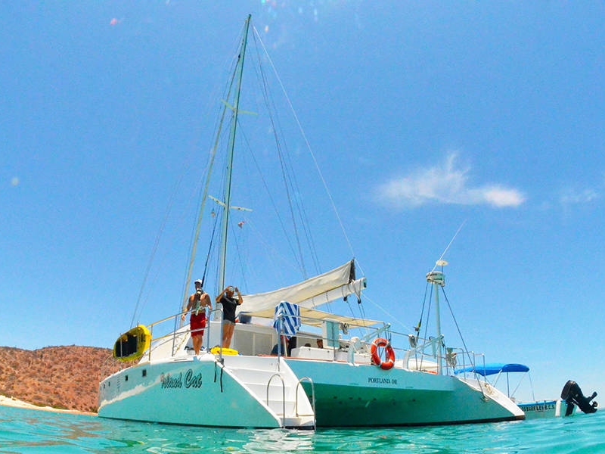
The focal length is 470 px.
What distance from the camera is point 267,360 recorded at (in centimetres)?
769

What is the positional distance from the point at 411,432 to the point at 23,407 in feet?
78.1

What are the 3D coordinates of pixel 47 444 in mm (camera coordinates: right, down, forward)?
(-2721, 2323, 5028)

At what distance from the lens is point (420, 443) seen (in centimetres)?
616

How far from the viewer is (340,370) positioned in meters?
8.47

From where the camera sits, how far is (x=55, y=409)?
27034mm

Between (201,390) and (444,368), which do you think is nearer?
(201,390)

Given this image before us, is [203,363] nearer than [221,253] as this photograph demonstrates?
Yes

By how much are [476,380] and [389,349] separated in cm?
330

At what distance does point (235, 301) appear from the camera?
9.22 m

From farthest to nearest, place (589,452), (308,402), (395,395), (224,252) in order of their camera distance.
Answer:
(224,252) → (395,395) → (308,402) → (589,452)

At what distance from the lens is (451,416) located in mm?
10714

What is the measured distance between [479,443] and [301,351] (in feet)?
12.9

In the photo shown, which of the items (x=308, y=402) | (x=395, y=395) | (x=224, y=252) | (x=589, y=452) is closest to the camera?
(x=589, y=452)

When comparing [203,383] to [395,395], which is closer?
[203,383]

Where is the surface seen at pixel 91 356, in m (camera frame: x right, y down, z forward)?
(-17.10, 10.57, 38.30)

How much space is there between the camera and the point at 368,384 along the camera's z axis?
8.72 m

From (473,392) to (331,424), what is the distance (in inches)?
135

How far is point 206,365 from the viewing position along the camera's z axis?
7.22m

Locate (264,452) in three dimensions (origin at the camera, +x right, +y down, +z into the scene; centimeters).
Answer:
(-38, 225, 468)

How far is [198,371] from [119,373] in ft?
13.7

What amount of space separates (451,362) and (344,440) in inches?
220

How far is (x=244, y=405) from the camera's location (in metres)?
6.57
